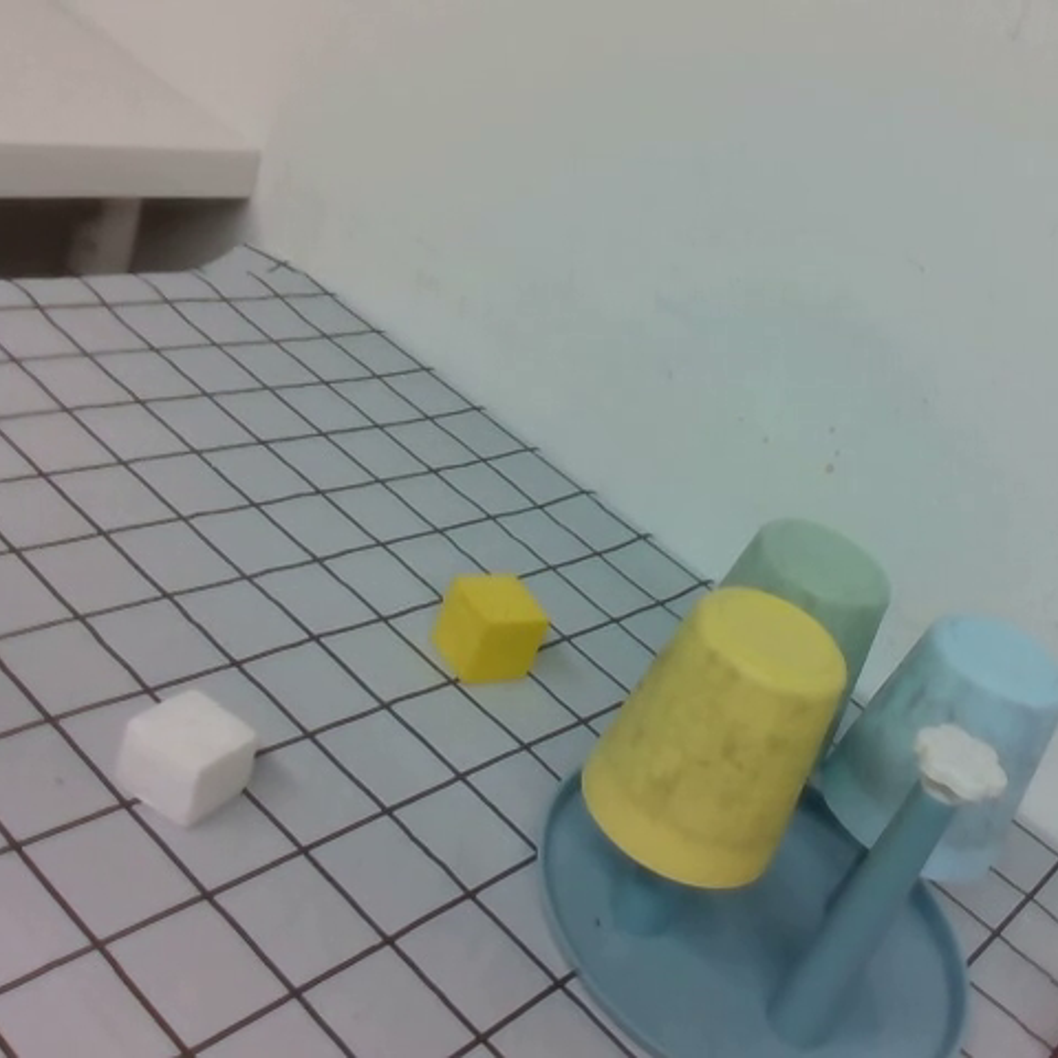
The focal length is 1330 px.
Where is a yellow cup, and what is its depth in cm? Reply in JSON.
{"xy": [699, 770], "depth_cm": 37.3}
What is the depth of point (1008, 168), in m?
0.545
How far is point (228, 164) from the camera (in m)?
0.799
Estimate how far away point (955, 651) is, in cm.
41.8
